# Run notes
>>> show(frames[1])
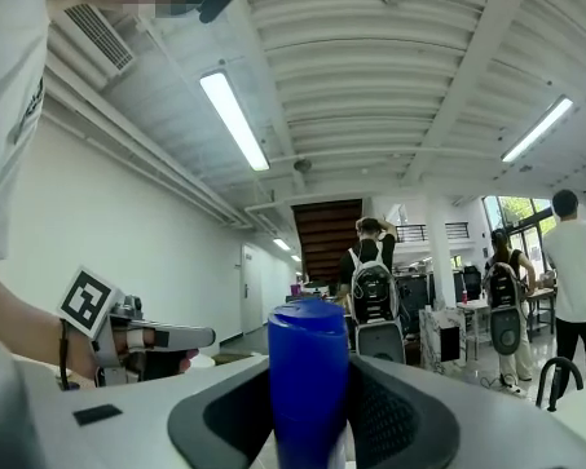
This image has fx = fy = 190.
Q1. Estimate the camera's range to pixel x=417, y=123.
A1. 1.81 metres

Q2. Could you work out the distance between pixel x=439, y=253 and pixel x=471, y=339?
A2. 1.38 metres

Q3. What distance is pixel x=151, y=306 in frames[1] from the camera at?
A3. 1.91 metres

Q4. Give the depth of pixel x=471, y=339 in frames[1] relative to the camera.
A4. 1.88 metres

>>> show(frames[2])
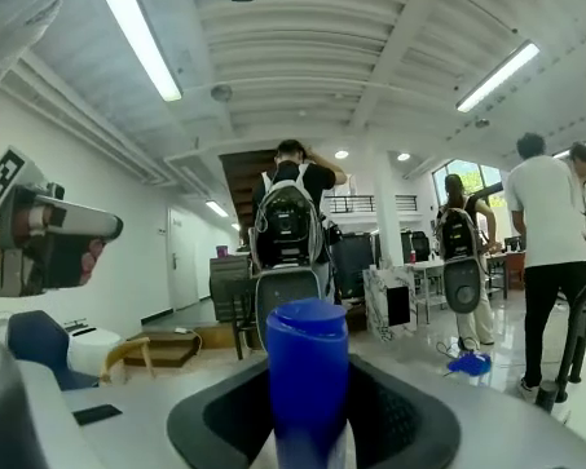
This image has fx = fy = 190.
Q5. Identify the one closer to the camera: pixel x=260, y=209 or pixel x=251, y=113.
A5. pixel x=260, y=209

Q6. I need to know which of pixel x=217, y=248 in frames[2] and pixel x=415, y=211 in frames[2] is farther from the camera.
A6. pixel x=415, y=211 in frames[2]

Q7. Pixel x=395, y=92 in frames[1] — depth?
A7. 1.51 metres

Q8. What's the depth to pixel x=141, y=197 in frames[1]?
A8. 2.01 metres

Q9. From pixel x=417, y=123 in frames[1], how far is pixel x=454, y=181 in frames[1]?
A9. 1.61 metres

